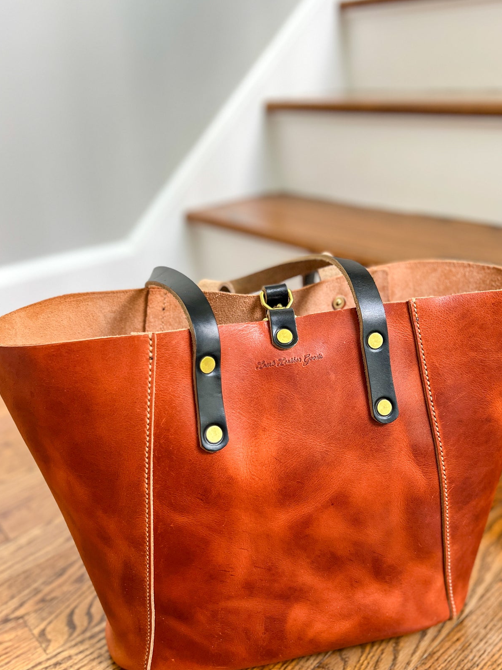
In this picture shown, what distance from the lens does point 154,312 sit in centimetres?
64

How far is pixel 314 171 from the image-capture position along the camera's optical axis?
4.62 feet

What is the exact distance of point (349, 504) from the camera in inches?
21.4

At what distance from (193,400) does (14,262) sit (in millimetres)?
891

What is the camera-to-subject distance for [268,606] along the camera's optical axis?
0.56m

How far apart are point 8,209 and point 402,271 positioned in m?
0.88

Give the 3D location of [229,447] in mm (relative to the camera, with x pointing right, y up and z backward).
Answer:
(-18, -94, -513)

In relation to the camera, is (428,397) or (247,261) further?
(247,261)

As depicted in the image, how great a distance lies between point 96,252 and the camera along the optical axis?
4.42 feet

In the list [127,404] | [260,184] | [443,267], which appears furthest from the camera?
[260,184]

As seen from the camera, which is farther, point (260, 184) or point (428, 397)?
point (260, 184)

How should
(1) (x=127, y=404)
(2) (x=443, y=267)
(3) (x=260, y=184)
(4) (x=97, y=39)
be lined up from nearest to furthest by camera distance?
(1) (x=127, y=404), (2) (x=443, y=267), (4) (x=97, y=39), (3) (x=260, y=184)

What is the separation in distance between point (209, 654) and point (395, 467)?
0.80ft

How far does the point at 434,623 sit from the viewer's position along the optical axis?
2.01ft

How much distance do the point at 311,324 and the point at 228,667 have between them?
1.09ft

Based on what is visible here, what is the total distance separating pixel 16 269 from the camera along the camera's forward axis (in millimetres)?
1263

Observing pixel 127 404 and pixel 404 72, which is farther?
pixel 404 72

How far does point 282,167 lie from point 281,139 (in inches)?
2.7

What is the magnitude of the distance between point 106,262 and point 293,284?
495mm

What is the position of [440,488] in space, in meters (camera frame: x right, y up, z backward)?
(0.17, -0.14, -0.56)

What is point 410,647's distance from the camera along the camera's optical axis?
0.61 metres

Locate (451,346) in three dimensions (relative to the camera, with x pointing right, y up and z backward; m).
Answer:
(0.18, -0.01, -0.54)

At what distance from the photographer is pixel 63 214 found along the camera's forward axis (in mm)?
1289
